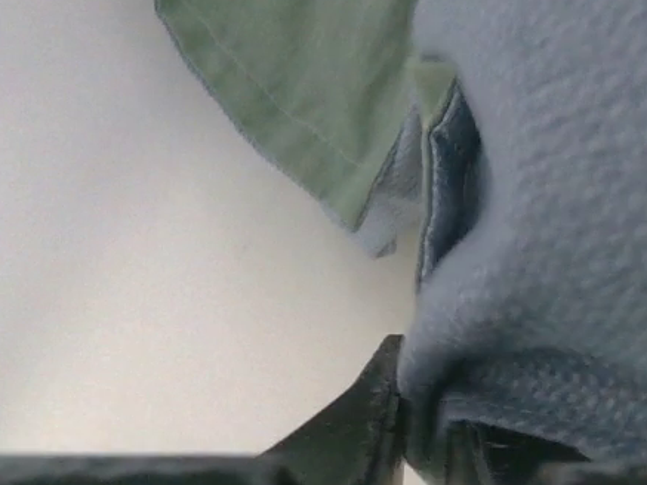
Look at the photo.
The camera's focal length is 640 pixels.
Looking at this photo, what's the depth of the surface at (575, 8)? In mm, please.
The surface at (575, 8) sits about 78 millimetres away.
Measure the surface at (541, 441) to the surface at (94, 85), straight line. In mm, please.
Roughly 288 millimetres in a straight line.
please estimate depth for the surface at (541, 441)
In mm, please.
The surface at (541, 441) sits about 81 millimetres away.
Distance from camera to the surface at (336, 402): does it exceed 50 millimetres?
Yes.
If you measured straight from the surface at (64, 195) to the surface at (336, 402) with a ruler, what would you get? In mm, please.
approx 231 millimetres
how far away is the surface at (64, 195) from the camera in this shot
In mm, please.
The camera is 299 millimetres from the surface at (64, 195).
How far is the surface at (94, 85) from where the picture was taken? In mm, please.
About 318 millimetres.
